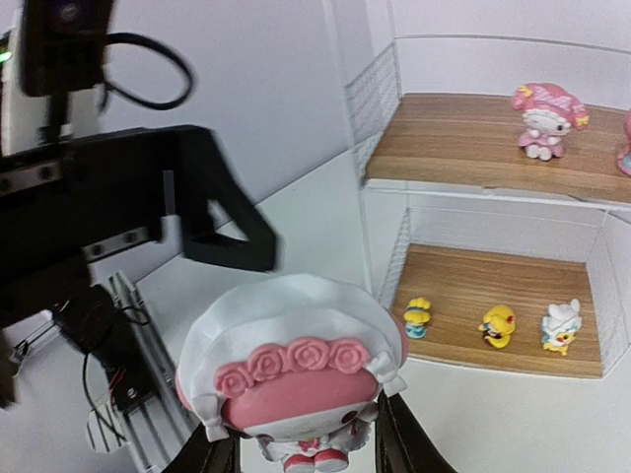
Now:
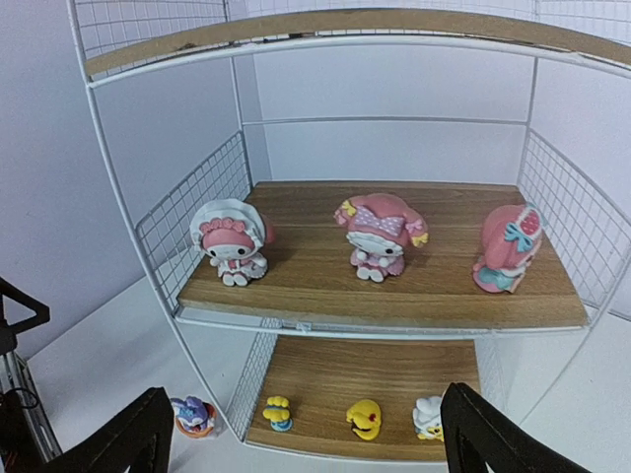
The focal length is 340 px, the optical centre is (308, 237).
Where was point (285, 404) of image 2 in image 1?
[427, 306]
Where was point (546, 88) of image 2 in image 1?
out of view
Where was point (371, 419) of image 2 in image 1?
[508, 321]
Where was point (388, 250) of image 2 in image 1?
[560, 127]
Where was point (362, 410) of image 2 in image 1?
[500, 312]
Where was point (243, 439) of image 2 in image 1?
hidden
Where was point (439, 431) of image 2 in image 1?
[567, 337]
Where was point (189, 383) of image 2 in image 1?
hidden
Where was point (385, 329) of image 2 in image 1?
[558, 197]
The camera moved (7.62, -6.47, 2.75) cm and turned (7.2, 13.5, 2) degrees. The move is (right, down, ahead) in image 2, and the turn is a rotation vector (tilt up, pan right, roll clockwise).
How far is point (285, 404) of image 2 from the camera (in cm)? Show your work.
In image 1: (427, 306)
Lens distortion: too large to triangulate
Depth by eye ≈ 34.7 cm
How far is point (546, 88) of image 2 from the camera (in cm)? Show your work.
In image 1: out of view, so can't triangulate
Depth by eye ≈ 42.5 cm
